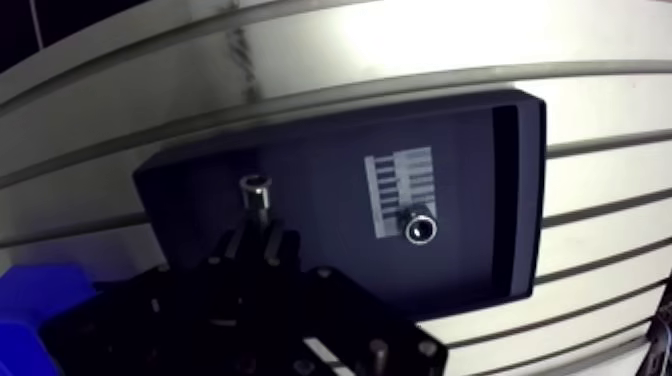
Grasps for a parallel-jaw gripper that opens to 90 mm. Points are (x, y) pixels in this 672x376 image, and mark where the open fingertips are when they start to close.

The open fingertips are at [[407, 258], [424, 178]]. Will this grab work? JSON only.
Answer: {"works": true}

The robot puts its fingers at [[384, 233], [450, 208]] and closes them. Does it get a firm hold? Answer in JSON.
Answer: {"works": true}

